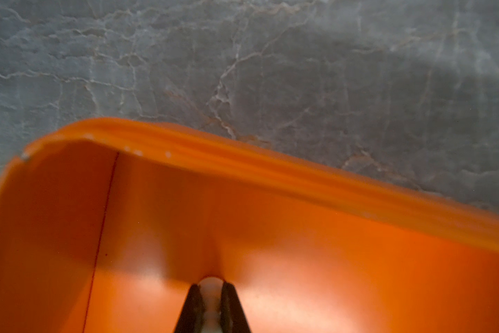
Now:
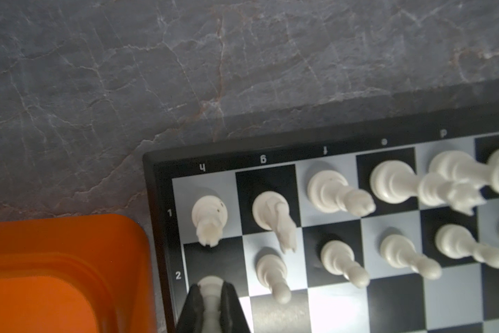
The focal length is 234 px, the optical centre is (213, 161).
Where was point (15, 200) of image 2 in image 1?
[380, 152]
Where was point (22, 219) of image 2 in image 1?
[378, 179]
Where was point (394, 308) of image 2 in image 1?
out of view
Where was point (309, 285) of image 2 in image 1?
out of view
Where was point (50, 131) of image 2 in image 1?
[473, 76]
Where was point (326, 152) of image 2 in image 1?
out of view
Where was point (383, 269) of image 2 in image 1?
out of view
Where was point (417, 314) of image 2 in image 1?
out of view
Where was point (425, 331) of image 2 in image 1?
out of view
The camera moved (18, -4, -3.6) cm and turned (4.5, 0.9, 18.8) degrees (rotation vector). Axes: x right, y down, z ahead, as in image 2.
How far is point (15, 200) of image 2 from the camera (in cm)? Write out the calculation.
In image 1: (380, 152)
Lens distortion: small
Corrected for the turn = (380, 152) rotated by (-4.5, -0.9, -18.8) degrees = (365, 118)
Disparity in x = 365 - 15 = 350 px
Pixels from centre = 365 - 213 = 152 px
Depth = (focal length × move right - pixels from centre × move ahead) / disparity = (234 × 18 - 152 × (-3.6)) / 350 = (4212 - (-547.2)) / 350 = 4759.2 / 350 = 13.6 cm
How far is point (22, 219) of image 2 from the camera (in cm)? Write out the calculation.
In image 1: (378, 179)
Lens distortion: small
Corrected for the turn = (378, 179) rotated by (-4.5, -0.9, -18.8) degrees = (373, 144)
Disparity in x = 373 - 22 = 351 px
Pixels from centre = 373 - 213 = 160 px
Depth = (focal length × move right - pixels from centre × move ahead) / disparity = (234 × 18 - 160 × (-3.6)) / 351 = (4212 - (-576)) / 351 = 4788 / 351 = 13.6 cm
